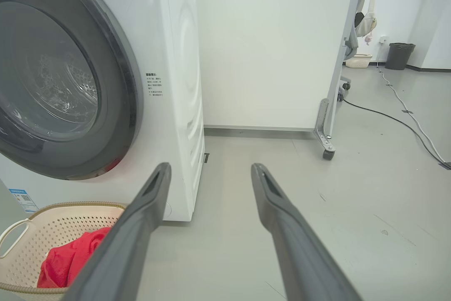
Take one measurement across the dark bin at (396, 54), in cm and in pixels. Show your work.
Physical span: about 22.7 cm
Edge pixels: (388, 53), (409, 58)
Span in the image = sqrt((409 - 388)^2 + (58 - 53)^2) = 22 px
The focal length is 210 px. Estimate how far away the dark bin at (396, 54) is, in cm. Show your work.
Depth = focal length * physical span / span in the image = 210 * 22.7 / 22 = 216.7 cm
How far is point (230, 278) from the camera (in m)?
0.488
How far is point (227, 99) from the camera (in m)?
0.970
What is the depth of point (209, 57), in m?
0.876
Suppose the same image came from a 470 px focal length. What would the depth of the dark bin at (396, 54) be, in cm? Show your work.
Depth = focal length * physical span / span in the image = 470 * 22.7 / 22 = 485.0 cm
